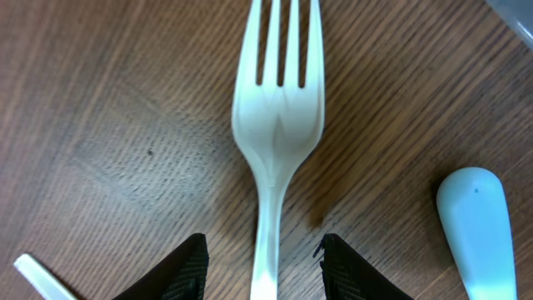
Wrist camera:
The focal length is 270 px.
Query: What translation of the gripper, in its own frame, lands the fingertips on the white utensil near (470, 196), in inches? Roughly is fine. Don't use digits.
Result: right by three inches / up by one inch / forward by zero inches
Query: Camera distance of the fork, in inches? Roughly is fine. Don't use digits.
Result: four inches
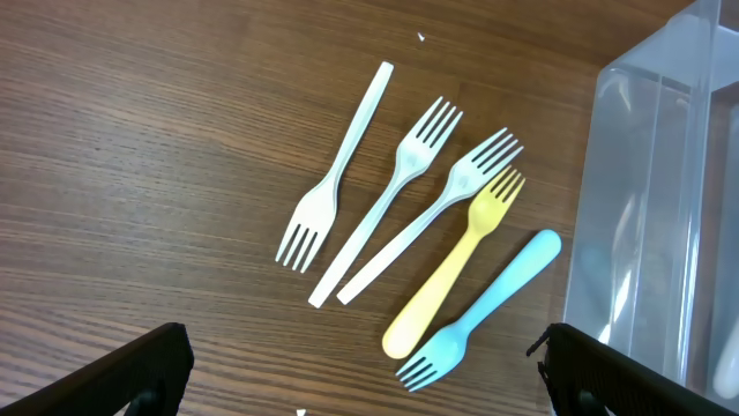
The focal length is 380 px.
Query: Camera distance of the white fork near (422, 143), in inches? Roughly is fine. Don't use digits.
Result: eleven inches
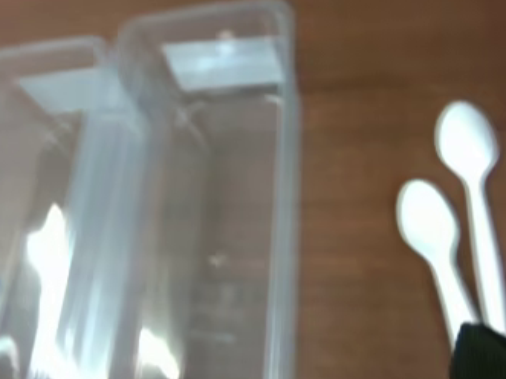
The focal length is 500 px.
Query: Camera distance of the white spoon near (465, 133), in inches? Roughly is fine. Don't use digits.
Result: fourteen inches
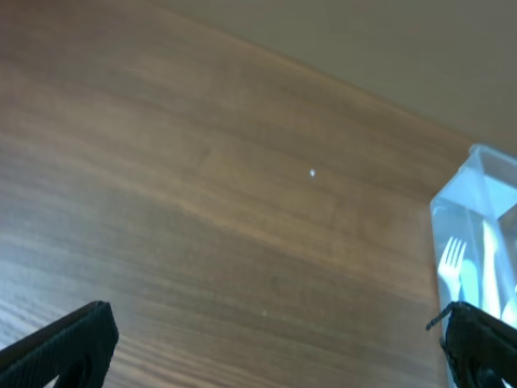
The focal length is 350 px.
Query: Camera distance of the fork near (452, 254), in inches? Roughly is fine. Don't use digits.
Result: sixteen inches
